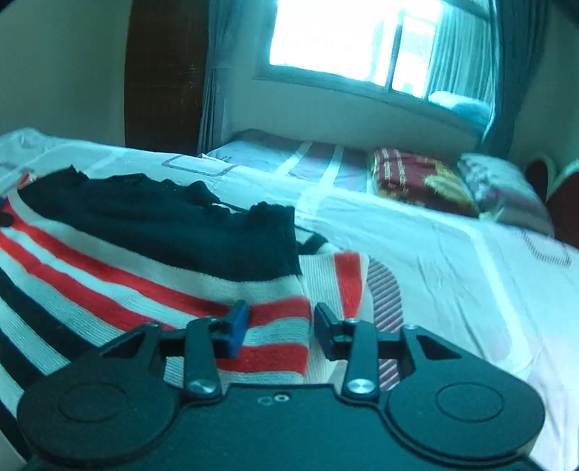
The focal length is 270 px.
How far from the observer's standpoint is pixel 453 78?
200.7cm

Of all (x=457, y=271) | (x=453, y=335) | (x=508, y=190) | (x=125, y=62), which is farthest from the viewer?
(x=125, y=62)

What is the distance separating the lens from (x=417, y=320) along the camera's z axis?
0.192 metres

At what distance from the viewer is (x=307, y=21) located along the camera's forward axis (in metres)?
1.292

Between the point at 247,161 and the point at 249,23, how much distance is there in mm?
1018

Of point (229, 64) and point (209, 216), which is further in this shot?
point (229, 64)

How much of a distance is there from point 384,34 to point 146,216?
184.9 cm

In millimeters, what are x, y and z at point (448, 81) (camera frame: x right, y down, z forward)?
(1711, -1744, 2046)

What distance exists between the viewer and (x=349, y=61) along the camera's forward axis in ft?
4.621

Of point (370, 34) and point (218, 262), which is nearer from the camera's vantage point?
point (218, 262)

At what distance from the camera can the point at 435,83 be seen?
2.093 meters

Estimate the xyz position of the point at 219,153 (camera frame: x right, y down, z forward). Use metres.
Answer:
(-0.311, -0.447, 1.189)

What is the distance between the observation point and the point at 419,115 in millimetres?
1400

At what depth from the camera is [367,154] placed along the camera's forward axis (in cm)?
155.2

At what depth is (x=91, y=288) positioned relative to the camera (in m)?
0.154

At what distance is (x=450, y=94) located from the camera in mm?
1664

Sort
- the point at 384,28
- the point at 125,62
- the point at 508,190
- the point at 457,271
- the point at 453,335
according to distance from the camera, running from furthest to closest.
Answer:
the point at 125,62 → the point at 384,28 → the point at 508,190 → the point at 457,271 → the point at 453,335

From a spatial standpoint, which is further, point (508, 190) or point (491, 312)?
point (508, 190)

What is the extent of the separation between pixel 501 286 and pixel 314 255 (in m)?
0.228

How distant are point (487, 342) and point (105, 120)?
242.7 centimetres

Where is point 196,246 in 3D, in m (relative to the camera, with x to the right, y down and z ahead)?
(-0.069, -0.001, 0.203)

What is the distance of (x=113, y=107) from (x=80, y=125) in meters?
0.335

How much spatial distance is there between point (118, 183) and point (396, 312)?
332 mm
